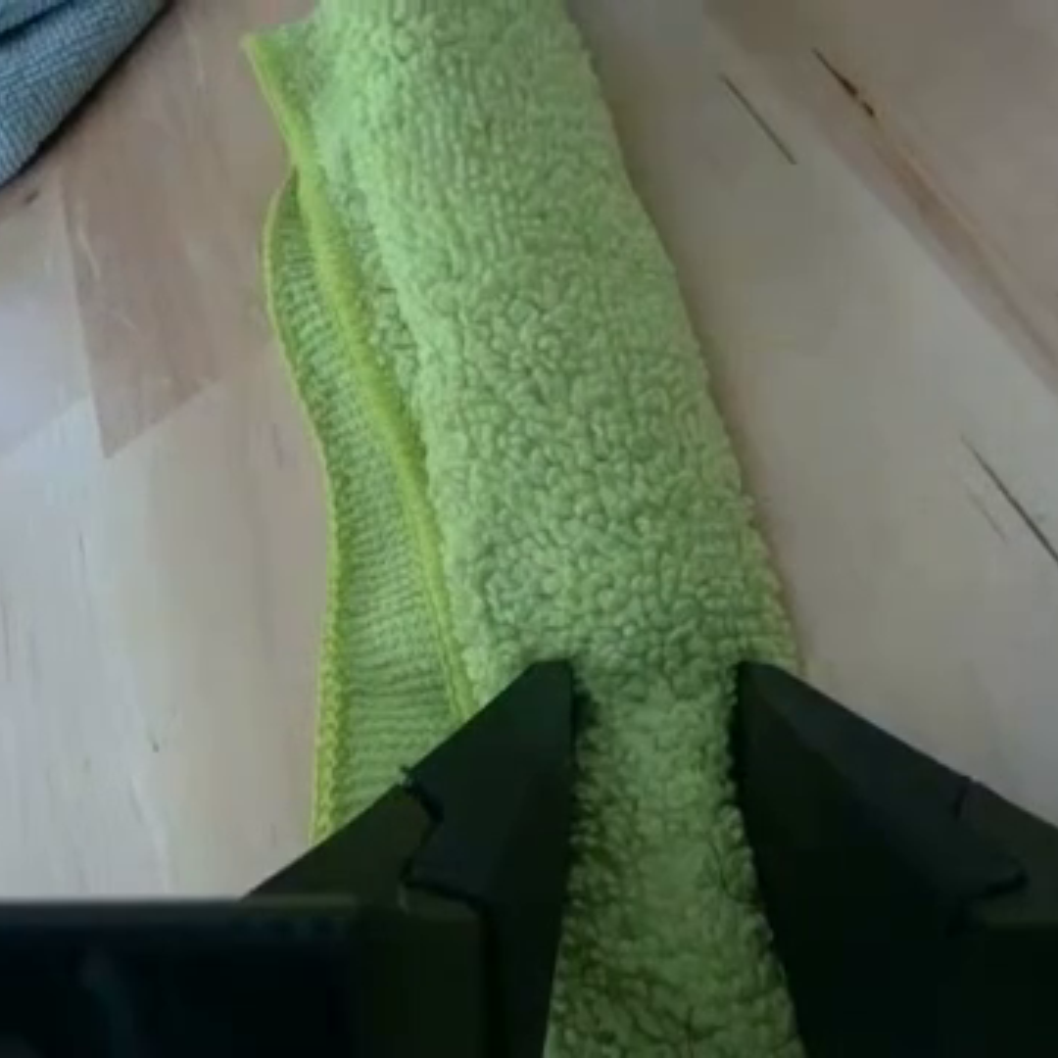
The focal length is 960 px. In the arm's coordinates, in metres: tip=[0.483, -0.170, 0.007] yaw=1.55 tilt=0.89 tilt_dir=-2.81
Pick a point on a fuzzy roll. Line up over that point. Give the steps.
Fuzzy roll: pixel (562, 442)
Going straight down, the gripper lands at: (657, 703)
Gap right in the image ≈ -0.003 m
Gap up in the image ≈ 0.025 m
Image right, in the arm's axes = (cos(yaw), sin(yaw)) = (cos(1.55), sin(1.55)) = (0.021, 1.000)
Image up, in the arm's axes = (-sin(yaw), cos(yaw)) = (-1.000, 0.021)
Move = gap right × image right + gap up × image up = -0.003 × (0.021, 1.000) + 0.025 × (-1.000, 0.021) = (-0.025, -0.002) m
New position = tip + move = (0.483, -0.170) + (-0.025, -0.002) = (0.458, -0.172) m
Distance to move = √((-0.025)² + (-0.002)²) = 0.025 m
Lined up before the move (within 0.02 m)? 0.025 ≥ 0.02, so no
